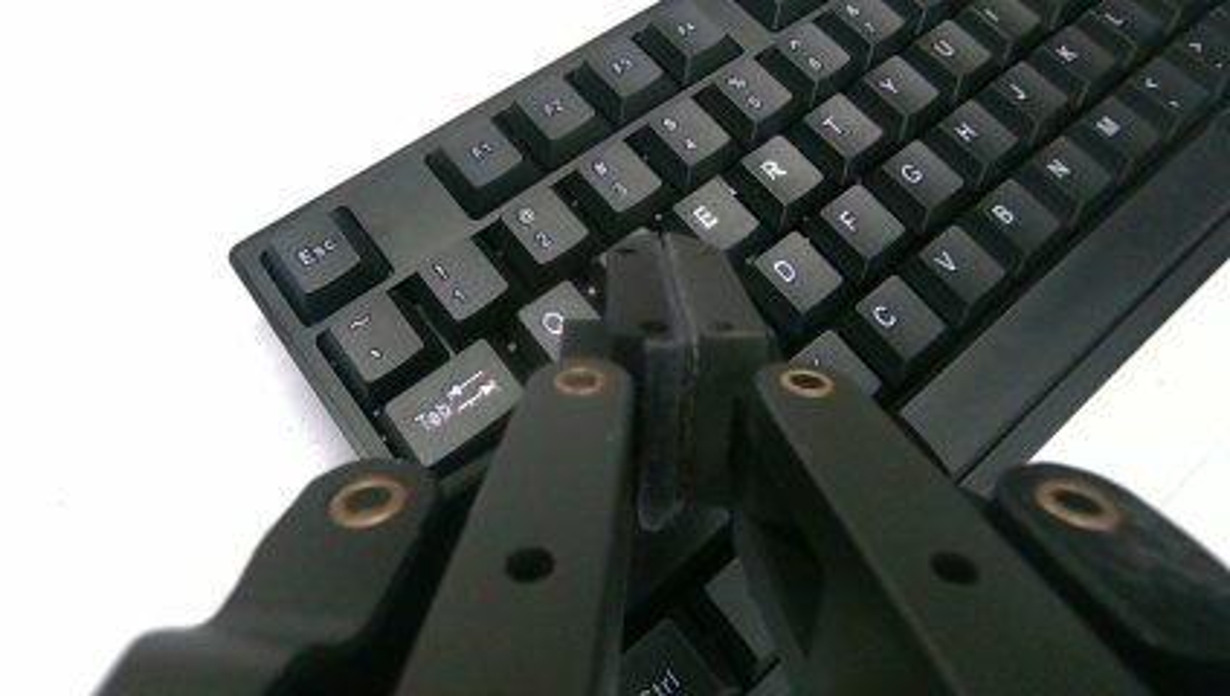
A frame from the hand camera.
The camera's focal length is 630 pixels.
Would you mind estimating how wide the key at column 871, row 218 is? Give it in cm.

1.6 cm, roughly.

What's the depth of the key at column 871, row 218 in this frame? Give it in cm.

12.7 cm from the camera.

